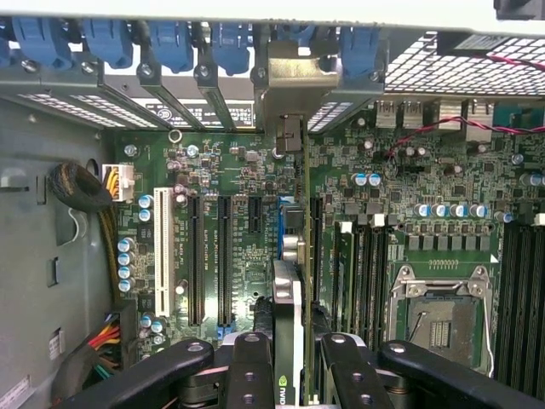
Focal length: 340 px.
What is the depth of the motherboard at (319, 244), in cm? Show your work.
Physical span ~ 27.4 cm
Edge pixels: (119, 236), (502, 253)
Apparent span = sqrt((502 - 119)**2 + (253 - 236)**2) = 383 px
Depth = focal length * physical span / apparent span = 340 * 27.4 / 383 = 24.3 cm
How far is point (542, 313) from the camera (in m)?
0.24
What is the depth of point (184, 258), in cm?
23.4
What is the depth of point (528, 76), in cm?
16.1
